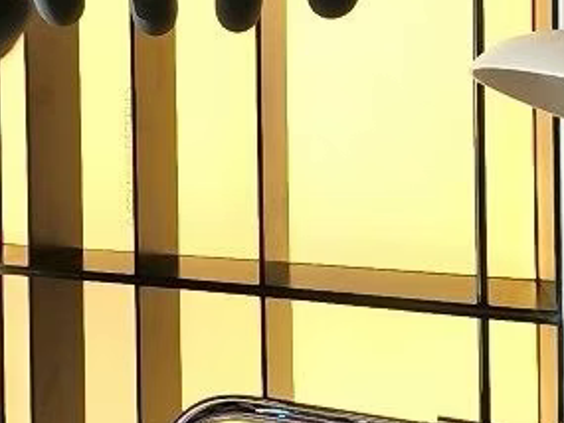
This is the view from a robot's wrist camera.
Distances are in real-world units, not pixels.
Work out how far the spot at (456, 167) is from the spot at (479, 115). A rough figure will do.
7 centimetres.

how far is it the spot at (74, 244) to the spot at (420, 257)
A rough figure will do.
48 centimetres.

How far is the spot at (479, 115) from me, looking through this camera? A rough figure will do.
80 centimetres.

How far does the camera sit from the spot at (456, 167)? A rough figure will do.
81 centimetres.

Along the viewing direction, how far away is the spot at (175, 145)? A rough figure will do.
88 centimetres.

